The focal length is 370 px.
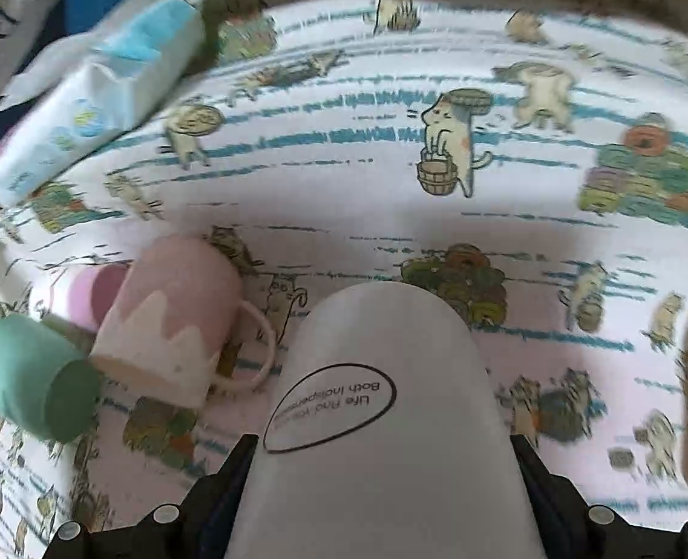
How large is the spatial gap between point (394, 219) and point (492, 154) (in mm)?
64

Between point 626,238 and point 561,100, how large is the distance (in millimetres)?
91

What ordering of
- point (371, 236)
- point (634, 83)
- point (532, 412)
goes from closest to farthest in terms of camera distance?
point (634, 83)
point (532, 412)
point (371, 236)

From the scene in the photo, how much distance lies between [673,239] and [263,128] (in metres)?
0.219

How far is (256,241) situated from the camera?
232mm

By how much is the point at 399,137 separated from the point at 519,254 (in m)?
0.095

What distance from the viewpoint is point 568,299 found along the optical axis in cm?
18.9

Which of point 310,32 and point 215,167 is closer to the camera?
point 310,32

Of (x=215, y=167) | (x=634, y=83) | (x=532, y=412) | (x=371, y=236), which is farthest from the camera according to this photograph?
(x=371, y=236)

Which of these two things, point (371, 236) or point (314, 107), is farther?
point (371, 236)

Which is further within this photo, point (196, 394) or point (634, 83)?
point (196, 394)

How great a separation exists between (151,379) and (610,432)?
242 millimetres

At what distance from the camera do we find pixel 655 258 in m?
0.156

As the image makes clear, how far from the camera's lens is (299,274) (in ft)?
0.803

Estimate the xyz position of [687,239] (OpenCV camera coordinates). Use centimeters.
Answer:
(18.5, -3.3, 13.8)

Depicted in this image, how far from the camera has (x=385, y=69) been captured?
0.422 feet

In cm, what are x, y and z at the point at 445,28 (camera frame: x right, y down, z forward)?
(3.3, -9.5, 11.0)

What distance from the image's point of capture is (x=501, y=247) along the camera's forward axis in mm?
190

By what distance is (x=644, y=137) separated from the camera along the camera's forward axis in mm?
112

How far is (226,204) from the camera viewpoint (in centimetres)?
20.8

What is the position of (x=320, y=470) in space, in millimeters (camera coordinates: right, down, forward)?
(-6, 39, 69)

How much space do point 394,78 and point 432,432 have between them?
5.01 inches

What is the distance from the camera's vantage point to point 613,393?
14.9 cm
